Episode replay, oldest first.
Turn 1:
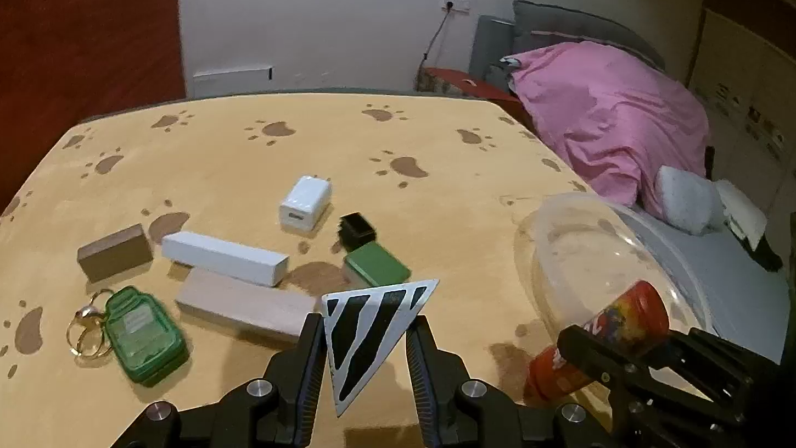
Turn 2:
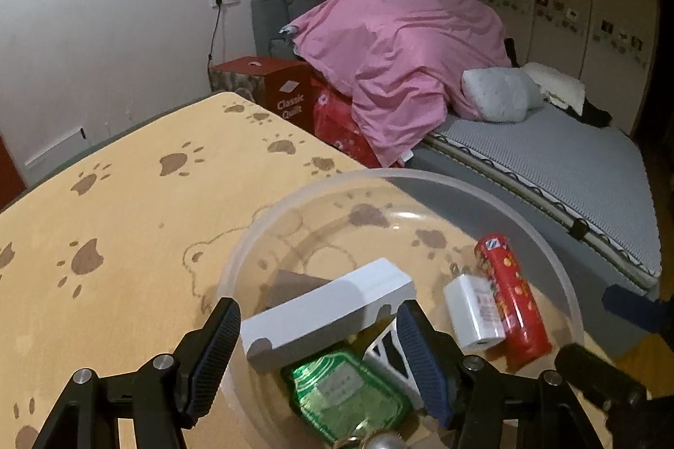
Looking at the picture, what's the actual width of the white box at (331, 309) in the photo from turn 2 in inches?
about 1 inch
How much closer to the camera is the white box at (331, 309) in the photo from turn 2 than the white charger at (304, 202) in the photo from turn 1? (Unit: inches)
5 inches
